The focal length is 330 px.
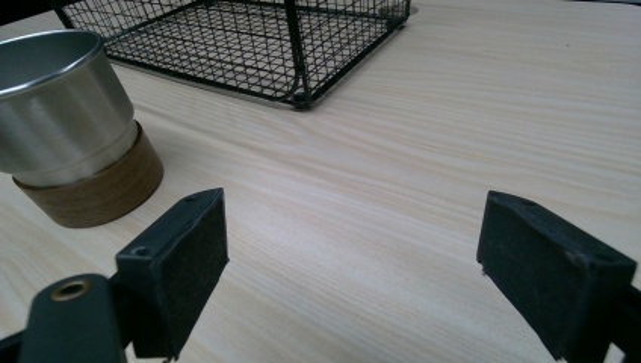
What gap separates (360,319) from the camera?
13.7cm

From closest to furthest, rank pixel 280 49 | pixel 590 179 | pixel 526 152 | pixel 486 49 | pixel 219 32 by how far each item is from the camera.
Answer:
pixel 590 179
pixel 526 152
pixel 486 49
pixel 280 49
pixel 219 32

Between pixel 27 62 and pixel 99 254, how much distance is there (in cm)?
11.7

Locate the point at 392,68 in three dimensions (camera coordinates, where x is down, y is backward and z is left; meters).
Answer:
(-0.100, -0.293, -0.064)

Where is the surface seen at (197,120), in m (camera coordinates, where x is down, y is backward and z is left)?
(-0.049, -0.261, 0.098)

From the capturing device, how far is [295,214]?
0.182m

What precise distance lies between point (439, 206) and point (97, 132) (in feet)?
0.589

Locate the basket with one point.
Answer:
[250, 46]

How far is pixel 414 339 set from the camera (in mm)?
129

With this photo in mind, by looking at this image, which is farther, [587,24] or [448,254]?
[587,24]

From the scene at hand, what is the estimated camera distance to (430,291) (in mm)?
143

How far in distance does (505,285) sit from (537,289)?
0.011 m

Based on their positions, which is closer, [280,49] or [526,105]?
[526,105]

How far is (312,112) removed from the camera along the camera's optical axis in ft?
0.830

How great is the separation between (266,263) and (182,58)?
0.283 meters

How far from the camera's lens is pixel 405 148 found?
0.213 metres

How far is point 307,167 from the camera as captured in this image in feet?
0.686

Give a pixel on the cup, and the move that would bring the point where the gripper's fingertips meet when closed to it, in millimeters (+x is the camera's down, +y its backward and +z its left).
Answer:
(64, 114), offset (-37, -34, 124)

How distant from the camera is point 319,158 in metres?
0.215
